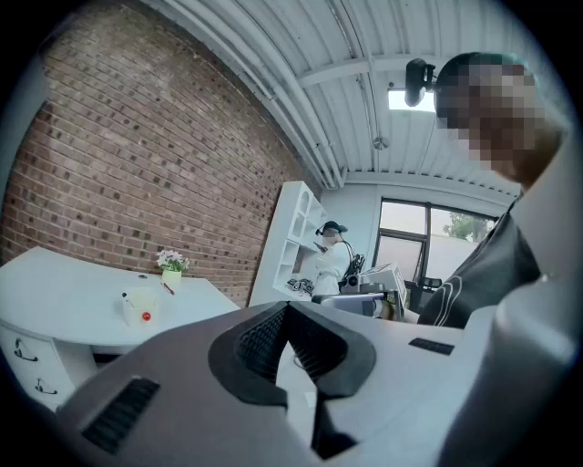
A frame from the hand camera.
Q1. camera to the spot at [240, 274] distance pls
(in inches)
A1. 51.7 in

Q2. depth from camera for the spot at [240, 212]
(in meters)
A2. 1.207 m

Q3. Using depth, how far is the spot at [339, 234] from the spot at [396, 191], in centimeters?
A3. 180.9 cm

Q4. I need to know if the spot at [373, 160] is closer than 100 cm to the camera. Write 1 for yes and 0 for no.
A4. 0

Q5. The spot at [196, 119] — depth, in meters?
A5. 0.705 m

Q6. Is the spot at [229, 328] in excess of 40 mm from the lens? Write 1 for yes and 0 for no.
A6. 1

